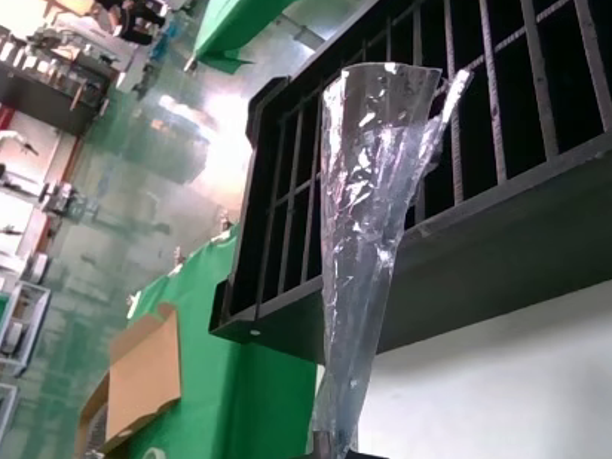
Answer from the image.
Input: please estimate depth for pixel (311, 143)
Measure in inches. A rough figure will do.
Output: Estimated at 27 in.
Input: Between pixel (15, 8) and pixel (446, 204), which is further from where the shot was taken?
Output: Probably pixel (15, 8).
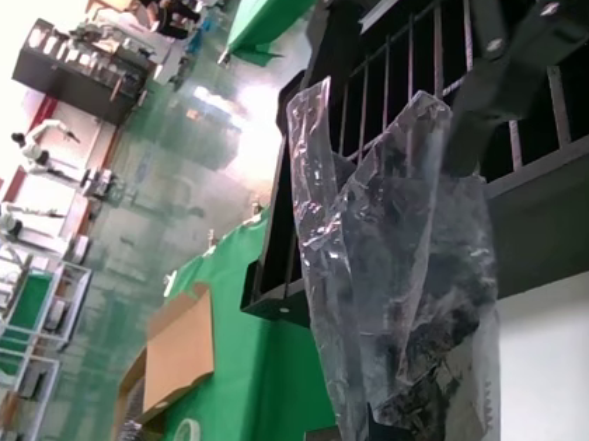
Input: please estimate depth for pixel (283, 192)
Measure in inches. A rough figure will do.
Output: Estimated at 27 in.
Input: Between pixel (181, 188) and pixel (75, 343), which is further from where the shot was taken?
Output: Probably pixel (75, 343).
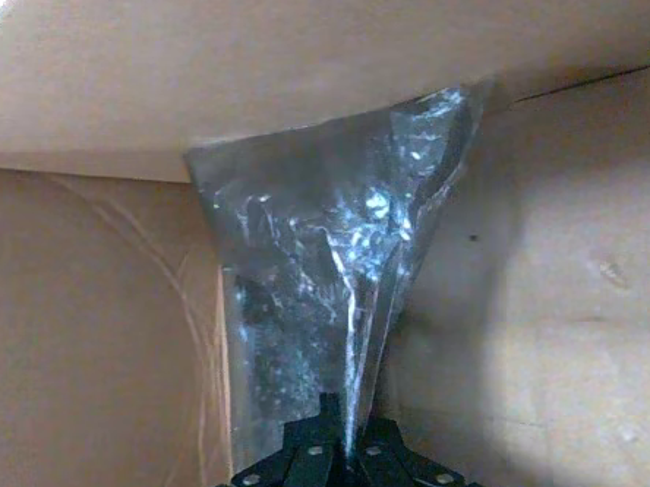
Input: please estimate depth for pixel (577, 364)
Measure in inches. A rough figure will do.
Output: Estimated at 8 in.
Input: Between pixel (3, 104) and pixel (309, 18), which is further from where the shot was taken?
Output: Probably pixel (3, 104).
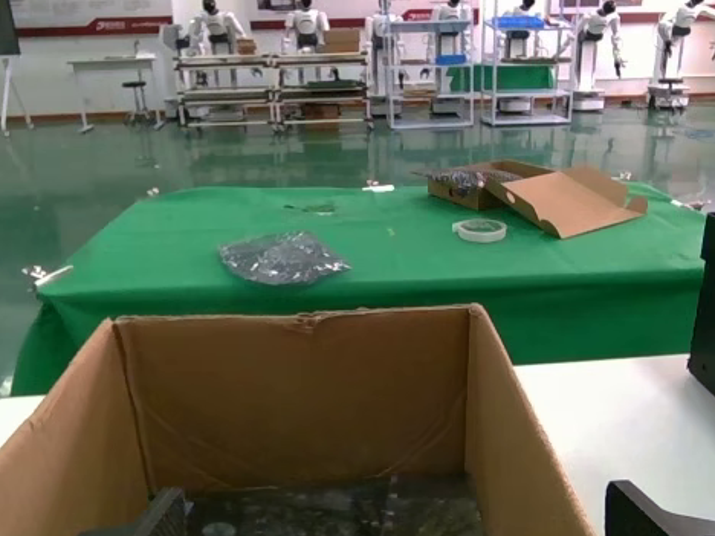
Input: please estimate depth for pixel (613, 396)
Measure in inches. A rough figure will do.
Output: Estimated at 22 in.
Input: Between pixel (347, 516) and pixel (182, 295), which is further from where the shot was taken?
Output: Probably pixel (182, 295).
